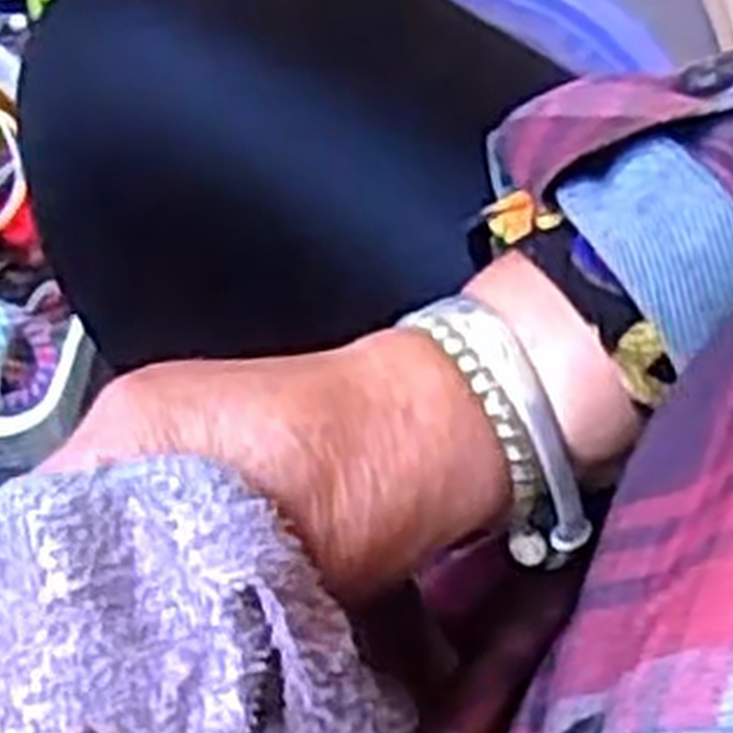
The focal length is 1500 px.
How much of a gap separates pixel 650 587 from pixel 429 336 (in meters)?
0.09

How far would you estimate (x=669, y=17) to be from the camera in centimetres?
101.9

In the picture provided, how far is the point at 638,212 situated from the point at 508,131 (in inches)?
1.76

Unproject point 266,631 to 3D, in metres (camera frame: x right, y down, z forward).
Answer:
(-0.018, 0.048, 0.274)

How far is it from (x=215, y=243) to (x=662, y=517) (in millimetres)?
195

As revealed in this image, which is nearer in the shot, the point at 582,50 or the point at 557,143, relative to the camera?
the point at 557,143

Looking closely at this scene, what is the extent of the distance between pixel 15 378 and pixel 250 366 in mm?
477

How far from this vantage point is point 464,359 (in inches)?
12.40

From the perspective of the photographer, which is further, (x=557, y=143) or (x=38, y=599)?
(x=557, y=143)

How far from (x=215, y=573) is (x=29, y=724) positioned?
0.04 m

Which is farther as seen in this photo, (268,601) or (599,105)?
(599,105)

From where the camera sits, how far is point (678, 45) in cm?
102.2

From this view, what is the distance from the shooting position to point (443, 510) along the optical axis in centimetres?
30.7

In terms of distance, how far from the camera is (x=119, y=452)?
0.30 m

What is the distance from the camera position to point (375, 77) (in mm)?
434

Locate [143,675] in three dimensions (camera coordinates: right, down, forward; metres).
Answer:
(-0.041, 0.056, 0.276)

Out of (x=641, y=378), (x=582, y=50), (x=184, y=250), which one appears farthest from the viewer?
(x=582, y=50)

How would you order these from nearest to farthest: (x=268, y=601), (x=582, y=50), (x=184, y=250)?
(x=268, y=601)
(x=184, y=250)
(x=582, y=50)

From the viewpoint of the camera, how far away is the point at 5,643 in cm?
28.4

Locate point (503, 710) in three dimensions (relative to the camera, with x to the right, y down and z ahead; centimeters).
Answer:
(2.9, 7.3, 32.5)

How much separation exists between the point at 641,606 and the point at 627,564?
1.5 centimetres

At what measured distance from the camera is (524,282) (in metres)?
0.33

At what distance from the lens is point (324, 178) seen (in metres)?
0.42
